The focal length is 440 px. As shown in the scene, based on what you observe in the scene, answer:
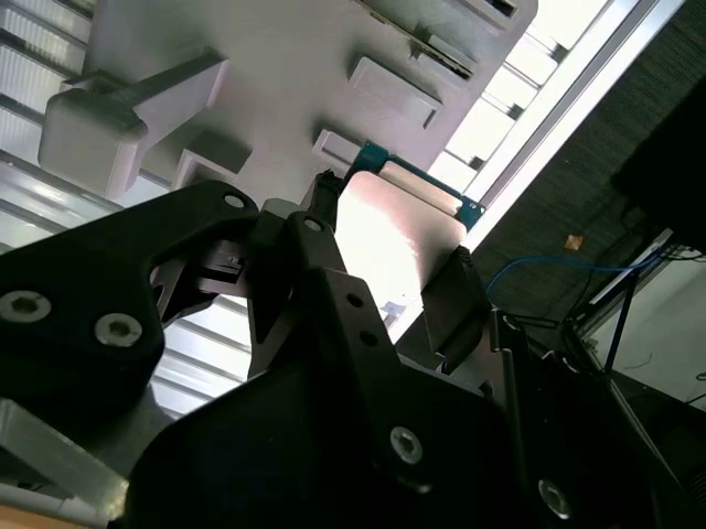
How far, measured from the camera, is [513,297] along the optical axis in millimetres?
1358

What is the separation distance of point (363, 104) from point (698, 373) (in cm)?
157.9

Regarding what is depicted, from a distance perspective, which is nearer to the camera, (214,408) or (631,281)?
(214,408)

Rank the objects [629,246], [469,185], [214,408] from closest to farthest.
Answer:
[214,408] → [469,185] → [629,246]

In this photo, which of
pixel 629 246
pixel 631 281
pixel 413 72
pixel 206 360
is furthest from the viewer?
pixel 629 246

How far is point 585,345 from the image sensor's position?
1216 mm

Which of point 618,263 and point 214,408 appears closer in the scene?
point 214,408

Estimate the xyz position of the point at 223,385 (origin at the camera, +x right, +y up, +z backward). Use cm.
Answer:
(-12.2, -11.7, -41.2)

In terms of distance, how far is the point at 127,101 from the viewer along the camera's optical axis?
6.12 inches

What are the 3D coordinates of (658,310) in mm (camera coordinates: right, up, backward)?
(851, -134, -1200)

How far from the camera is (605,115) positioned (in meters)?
1.057

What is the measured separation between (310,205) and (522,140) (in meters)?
0.207

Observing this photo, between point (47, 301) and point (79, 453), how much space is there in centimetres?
2.2

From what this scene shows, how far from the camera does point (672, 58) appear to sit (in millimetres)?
984

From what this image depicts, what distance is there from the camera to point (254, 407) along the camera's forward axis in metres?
0.066

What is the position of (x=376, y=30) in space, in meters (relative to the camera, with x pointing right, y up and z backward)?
(0.014, 0.132, -0.246)

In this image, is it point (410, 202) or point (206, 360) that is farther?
point (206, 360)

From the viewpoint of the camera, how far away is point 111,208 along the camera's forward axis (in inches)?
12.48

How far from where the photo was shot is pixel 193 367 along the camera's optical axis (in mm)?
401

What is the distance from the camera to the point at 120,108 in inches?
5.90

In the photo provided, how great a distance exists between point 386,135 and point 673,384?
1.552 metres

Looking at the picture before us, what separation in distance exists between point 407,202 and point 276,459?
10.1 centimetres

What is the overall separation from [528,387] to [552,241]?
1283 millimetres
